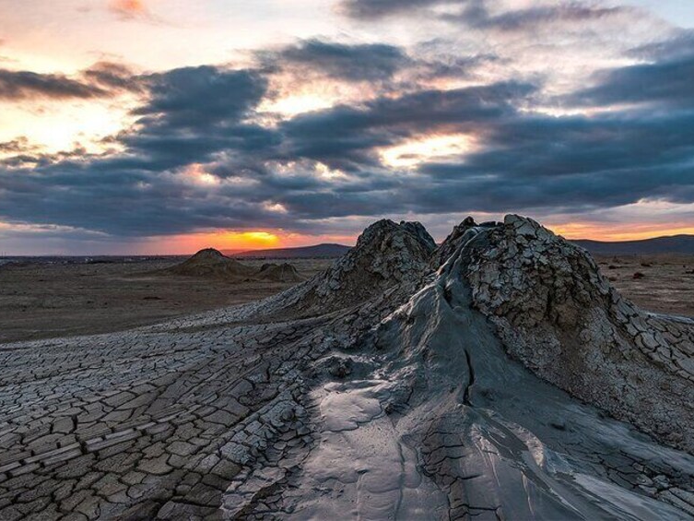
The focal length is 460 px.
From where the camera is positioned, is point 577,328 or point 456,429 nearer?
point 456,429

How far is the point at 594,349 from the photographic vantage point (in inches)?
194

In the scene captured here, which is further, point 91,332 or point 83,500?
point 91,332

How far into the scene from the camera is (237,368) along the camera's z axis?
18.5ft

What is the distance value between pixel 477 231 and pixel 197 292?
684 inches

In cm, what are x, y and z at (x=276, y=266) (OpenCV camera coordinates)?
(-439, 42, 2854)

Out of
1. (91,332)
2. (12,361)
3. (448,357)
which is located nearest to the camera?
(448,357)

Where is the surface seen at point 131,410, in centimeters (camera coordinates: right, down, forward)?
(-232, 162, 488)

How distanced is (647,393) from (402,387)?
246cm

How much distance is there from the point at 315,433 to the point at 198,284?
22.8m

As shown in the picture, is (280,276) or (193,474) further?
(280,276)

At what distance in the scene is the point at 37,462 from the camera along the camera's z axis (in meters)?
3.92

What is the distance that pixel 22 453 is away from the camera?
4.10 meters

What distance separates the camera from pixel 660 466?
3.66 m

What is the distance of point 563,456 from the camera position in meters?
3.52

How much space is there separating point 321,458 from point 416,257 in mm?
6538

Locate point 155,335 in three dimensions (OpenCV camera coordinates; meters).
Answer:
(-3.51, 1.37, 8.30)

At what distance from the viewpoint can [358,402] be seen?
4402 millimetres

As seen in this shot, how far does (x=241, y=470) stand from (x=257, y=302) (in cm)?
737

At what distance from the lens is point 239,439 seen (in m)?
4.05

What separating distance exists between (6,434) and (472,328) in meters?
4.86

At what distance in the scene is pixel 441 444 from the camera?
11.6 feet

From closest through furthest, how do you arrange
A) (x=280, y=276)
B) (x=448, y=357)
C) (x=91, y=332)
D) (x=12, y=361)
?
(x=448, y=357), (x=12, y=361), (x=91, y=332), (x=280, y=276)
